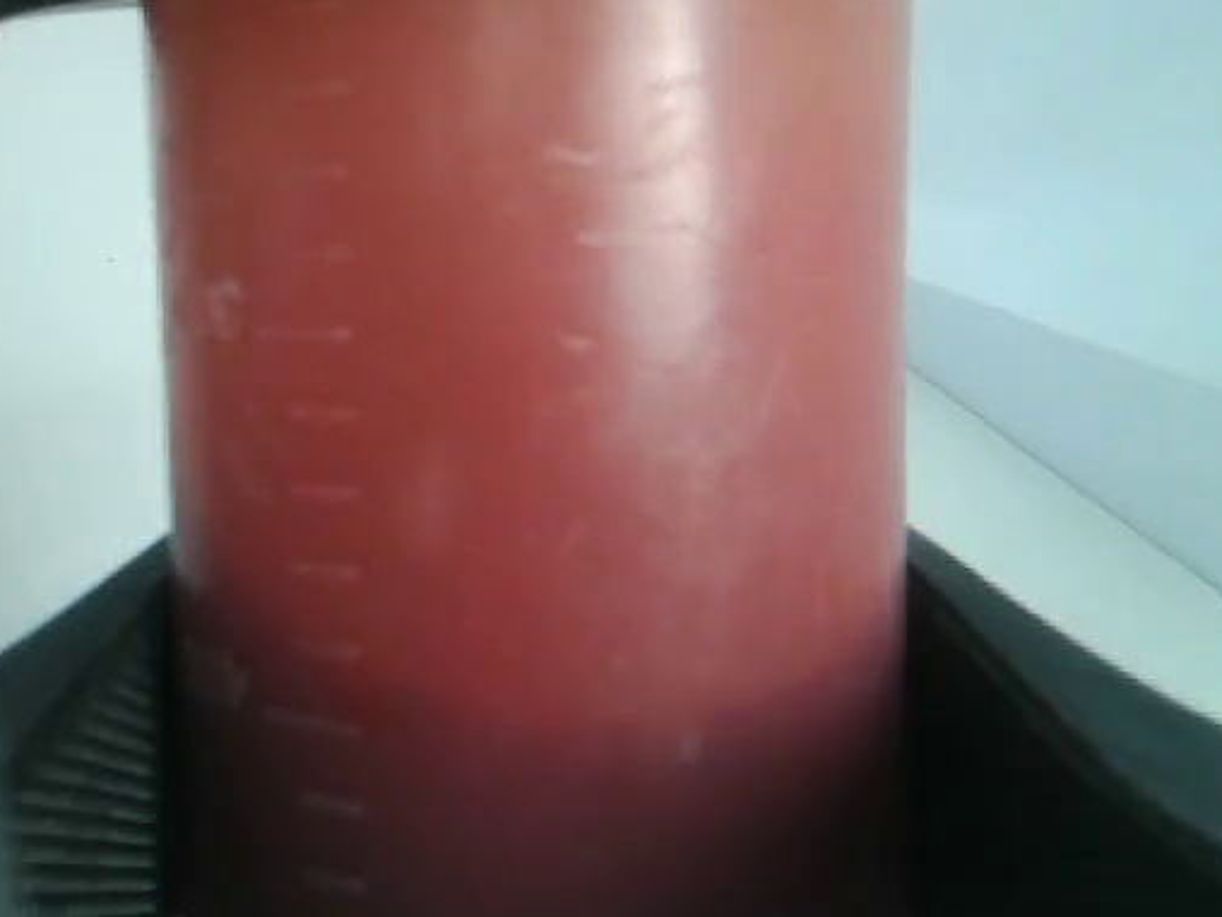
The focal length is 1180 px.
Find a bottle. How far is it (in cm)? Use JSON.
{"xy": [523, 405], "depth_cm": 7.8}
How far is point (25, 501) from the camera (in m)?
0.368
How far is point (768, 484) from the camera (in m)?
0.084
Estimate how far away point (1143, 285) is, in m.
0.389
